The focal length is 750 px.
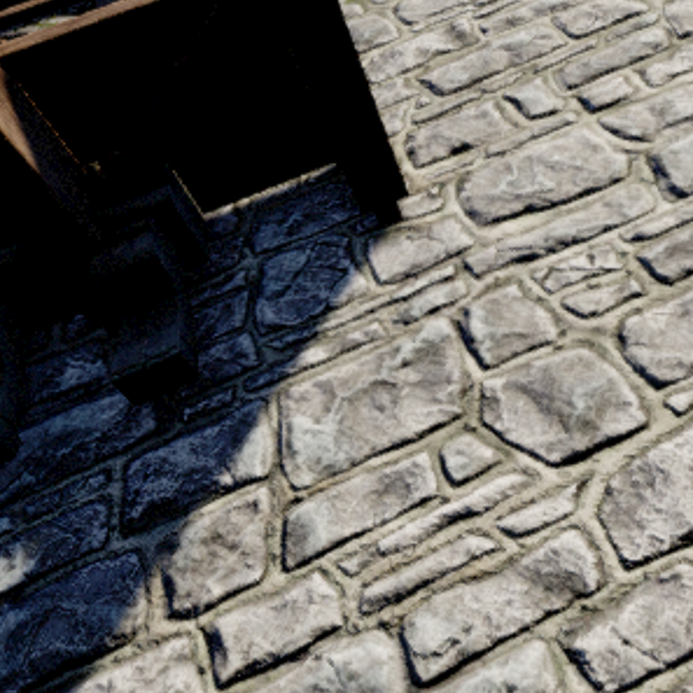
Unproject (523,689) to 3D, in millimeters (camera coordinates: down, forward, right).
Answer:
(1080, 2453, 582)

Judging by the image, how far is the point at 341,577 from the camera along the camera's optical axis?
9.55 ft

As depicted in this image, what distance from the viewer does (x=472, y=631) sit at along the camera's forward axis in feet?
8.59

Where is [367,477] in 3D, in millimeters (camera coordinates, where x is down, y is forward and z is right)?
(512, 3119, 109)

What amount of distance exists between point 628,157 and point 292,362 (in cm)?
203

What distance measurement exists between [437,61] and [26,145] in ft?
8.46

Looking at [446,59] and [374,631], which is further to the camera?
[446,59]

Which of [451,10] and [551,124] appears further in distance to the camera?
[451,10]

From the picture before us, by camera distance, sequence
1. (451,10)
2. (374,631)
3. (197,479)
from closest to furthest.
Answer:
(374,631) → (197,479) → (451,10)

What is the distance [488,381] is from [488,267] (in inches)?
26.3

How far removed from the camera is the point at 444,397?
10.5 feet

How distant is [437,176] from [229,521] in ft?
6.88

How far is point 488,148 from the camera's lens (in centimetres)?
411

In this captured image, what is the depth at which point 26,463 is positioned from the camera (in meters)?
3.81

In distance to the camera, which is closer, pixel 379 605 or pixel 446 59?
pixel 379 605

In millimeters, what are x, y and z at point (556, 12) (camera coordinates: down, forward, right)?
(-2301, 4759, 1441)

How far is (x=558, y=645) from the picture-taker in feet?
8.16

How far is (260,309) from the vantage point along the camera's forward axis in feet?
12.9

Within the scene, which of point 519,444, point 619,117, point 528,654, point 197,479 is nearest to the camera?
point 528,654

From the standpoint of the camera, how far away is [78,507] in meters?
3.55

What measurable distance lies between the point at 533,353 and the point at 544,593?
101 cm

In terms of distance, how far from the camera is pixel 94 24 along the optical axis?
357cm

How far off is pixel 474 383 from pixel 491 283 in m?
0.57
